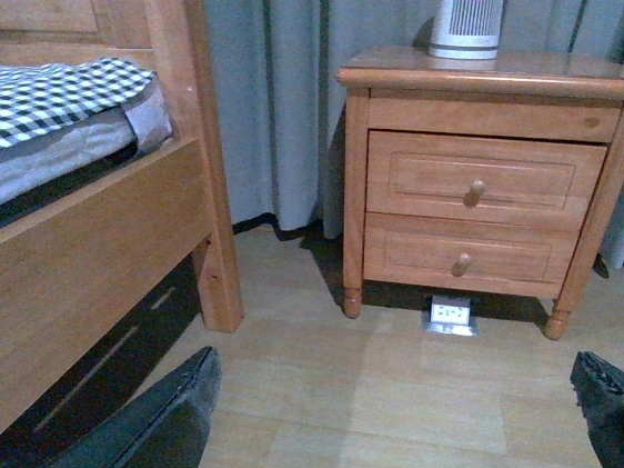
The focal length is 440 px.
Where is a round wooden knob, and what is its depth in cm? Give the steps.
Location: (477, 189)
Edges: (466, 207), (482, 181)
Span in pixels = sqrt((482 - 466)^2 + (207 - 181)^2) = 31 px
True span ≈ 4.9 cm
Depth = focal length * true span / span in pixels = 440 * 4.9 / 31 = 69.5 cm
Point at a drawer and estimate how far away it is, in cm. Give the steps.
Location: (536, 183)
Edges: (367, 170), (593, 189)
Span in pixels = sqrt((593 - 367)^2 + (189 - 170)^2) = 227 px
True span ≈ 36.7 cm
Depth = focal length * true span / span in pixels = 440 * 36.7 / 227 = 71.1 cm
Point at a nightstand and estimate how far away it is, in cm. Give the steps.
Location: (486, 167)
Edges: (345, 174), (614, 202)
Span in pixels = sqrt((614 - 345)^2 + (202 - 174)^2) = 270 px
True span ≈ 44.2 cm
Depth = focal length * true span / span in pixels = 440 * 44.2 / 270 = 72.0 cm
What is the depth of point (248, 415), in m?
0.726
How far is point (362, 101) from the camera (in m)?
0.693
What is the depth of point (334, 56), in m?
0.912
